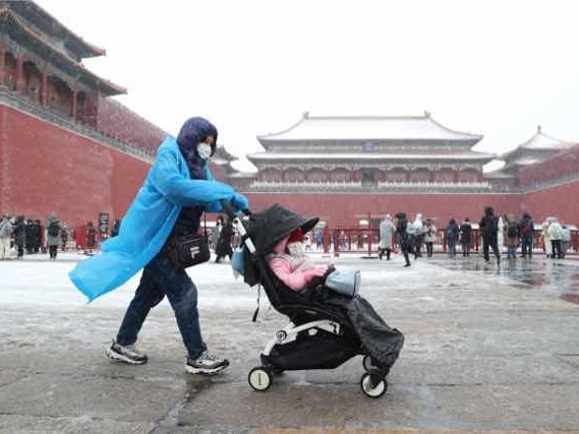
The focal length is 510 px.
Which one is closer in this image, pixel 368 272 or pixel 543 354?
pixel 543 354

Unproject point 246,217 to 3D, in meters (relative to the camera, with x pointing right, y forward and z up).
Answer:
(-0.21, 2.57, 0.00)

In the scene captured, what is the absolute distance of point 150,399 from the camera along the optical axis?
2.10 metres

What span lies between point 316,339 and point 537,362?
1.22m

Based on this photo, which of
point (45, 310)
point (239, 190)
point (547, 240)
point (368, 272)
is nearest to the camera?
point (45, 310)

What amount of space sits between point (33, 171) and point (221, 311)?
49.1 feet

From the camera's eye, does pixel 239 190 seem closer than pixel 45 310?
No

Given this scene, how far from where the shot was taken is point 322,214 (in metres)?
32.5

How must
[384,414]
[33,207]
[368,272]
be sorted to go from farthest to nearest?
[33,207]
[368,272]
[384,414]

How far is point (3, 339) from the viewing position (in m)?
3.19

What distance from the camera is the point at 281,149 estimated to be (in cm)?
3489

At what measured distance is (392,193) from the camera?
32374 millimetres

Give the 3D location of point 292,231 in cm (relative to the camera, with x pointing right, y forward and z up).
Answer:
(1, 235, -7)

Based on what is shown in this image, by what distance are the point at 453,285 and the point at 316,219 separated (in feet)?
14.6

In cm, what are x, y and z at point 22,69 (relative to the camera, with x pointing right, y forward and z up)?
(-958, 1847, 530)

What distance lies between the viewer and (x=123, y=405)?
2.03m

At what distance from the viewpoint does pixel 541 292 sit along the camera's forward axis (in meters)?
5.62

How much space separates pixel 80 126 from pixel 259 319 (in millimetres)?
18151

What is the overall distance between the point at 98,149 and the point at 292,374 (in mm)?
20508

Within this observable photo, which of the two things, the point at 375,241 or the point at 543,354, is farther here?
the point at 375,241

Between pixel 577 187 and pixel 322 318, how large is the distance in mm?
27996

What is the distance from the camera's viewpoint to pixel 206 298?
5.26m

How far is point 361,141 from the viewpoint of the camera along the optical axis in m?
34.0
